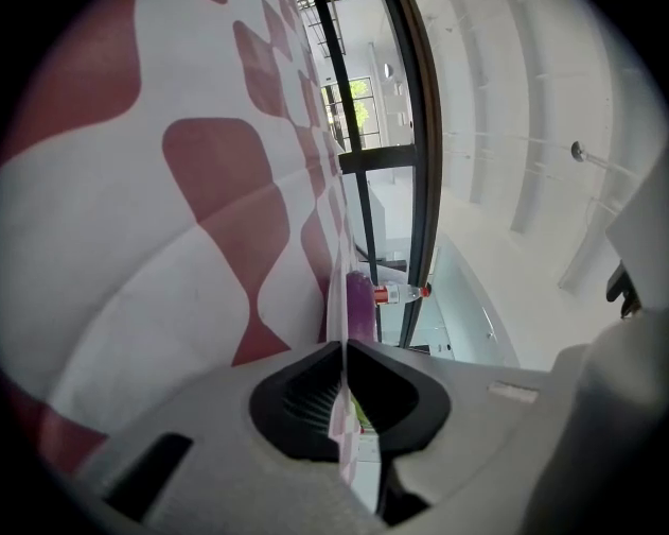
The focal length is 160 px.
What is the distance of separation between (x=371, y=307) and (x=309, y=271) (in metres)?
0.080

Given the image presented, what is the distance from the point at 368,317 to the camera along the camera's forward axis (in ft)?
0.541

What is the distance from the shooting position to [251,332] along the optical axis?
7.4 centimetres

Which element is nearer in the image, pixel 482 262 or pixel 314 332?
pixel 314 332

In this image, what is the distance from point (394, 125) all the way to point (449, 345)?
695.1 cm

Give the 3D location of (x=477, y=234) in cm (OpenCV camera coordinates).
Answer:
(311.5, -72.8, 274.7)

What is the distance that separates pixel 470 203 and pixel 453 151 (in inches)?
61.00

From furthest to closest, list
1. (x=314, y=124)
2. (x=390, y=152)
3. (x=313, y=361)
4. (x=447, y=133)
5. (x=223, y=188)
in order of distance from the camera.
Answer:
(x=447, y=133) → (x=390, y=152) → (x=314, y=124) → (x=313, y=361) → (x=223, y=188)

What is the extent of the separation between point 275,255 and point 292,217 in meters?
0.041

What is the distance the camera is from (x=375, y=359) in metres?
0.080

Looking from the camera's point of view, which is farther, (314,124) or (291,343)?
(314,124)

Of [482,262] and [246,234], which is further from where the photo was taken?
[482,262]

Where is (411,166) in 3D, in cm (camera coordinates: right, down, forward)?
(22.7, -30.0, 39.8)

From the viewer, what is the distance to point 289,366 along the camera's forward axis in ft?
0.245

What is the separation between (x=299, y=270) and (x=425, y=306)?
196.01 inches

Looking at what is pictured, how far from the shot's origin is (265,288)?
0.289 ft

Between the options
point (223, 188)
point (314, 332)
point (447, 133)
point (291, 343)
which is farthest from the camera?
point (447, 133)

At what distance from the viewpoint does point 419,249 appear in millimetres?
591

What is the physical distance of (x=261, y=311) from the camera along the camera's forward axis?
0.082 meters

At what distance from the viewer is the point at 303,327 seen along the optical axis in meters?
0.128

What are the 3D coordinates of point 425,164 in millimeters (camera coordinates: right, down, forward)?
(265, -303, 380)

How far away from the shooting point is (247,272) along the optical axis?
76mm

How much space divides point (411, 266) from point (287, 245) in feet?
2.160
